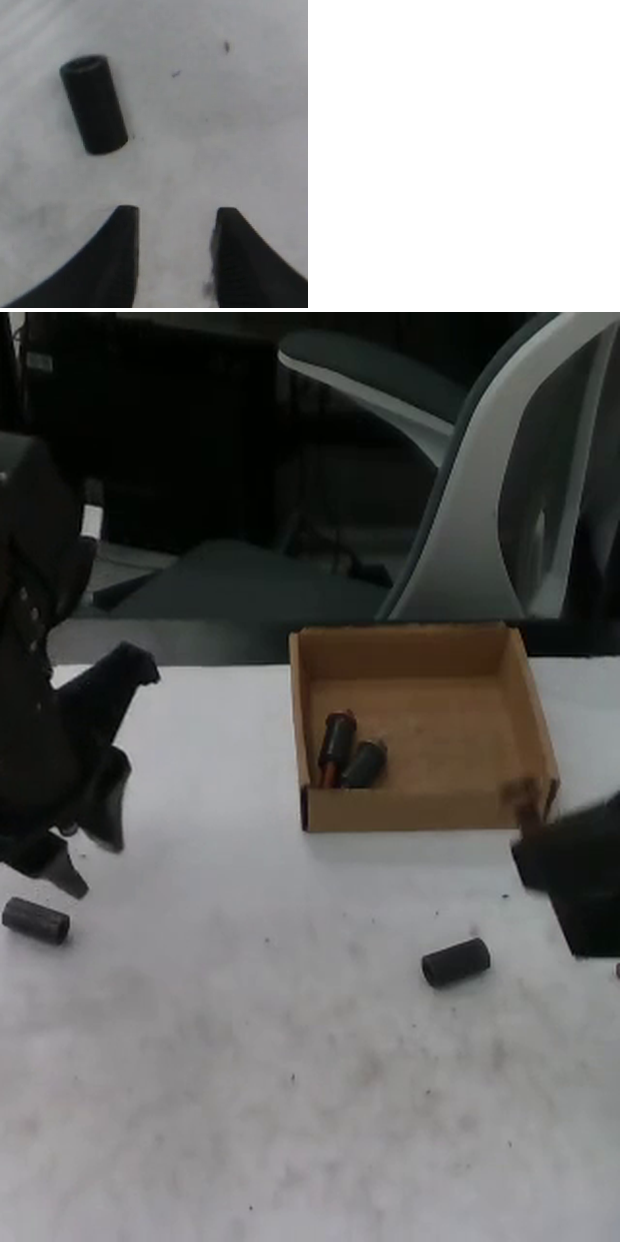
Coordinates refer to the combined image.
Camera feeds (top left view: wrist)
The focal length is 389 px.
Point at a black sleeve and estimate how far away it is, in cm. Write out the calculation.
Location: (95, 103)
Opposite edges: (81, 57), (107, 153)
Size in the image = √((107 - 81)² + (153 - 57)²) = 99 px
Physical size ≈ 3.9 cm
Depth = focal length · physical size / size in the image = 389 · 3.9 / 99 = 15.3 cm
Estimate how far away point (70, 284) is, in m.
0.074
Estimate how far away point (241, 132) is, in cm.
18.9
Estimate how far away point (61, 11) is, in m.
0.148
